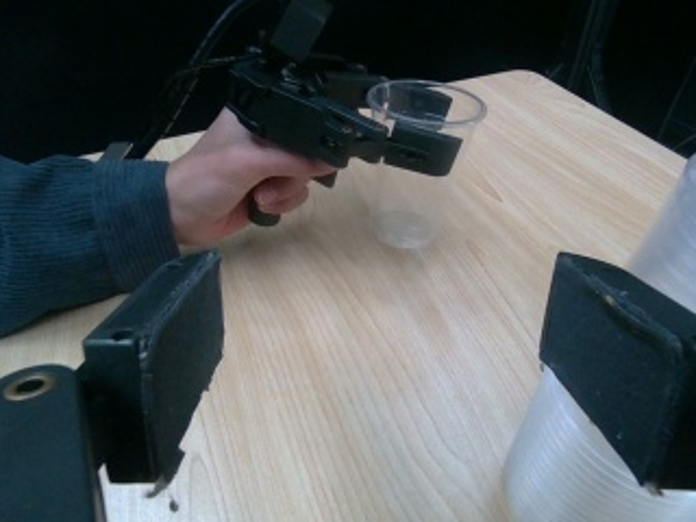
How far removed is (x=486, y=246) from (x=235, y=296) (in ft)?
0.633

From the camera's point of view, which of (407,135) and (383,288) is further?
(383,288)

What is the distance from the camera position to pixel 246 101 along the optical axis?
0.260 meters

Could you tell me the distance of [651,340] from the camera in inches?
2.79

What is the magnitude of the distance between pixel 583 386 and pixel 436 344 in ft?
0.702

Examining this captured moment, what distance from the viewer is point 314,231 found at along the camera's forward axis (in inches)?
15.20

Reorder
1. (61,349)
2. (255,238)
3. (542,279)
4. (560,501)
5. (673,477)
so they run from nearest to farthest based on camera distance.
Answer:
(673,477)
(560,501)
(61,349)
(542,279)
(255,238)

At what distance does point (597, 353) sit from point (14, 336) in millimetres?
356

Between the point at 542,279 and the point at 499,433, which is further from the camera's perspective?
the point at 542,279

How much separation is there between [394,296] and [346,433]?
10.6 centimetres

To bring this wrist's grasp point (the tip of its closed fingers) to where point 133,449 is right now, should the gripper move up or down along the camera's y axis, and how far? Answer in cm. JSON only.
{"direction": "down", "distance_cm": 2.2}

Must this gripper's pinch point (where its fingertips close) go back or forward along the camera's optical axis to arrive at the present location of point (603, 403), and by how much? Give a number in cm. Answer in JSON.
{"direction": "back", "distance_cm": 2.9}

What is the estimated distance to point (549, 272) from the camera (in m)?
0.346

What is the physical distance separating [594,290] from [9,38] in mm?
997

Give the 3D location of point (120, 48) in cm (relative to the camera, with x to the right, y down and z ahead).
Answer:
(-42.1, -39.3, 86.0)

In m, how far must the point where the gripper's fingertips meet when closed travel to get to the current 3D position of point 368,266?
0.243

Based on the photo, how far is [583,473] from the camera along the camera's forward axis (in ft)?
0.547

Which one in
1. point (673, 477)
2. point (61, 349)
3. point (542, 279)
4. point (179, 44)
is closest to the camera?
point (673, 477)

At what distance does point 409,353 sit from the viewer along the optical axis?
0.975 feet

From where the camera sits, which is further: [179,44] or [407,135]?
[179,44]

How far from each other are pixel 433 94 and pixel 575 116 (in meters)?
0.284

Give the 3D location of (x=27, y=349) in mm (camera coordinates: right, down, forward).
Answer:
(-212, 58, 305)

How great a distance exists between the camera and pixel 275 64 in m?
0.266

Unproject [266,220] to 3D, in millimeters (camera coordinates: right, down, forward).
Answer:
(-58, -29, 336)

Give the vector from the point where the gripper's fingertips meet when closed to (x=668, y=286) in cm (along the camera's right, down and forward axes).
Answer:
(7.8, 0.0, 1.2)

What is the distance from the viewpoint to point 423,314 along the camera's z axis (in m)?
0.321

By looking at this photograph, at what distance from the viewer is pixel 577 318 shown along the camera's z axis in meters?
0.091
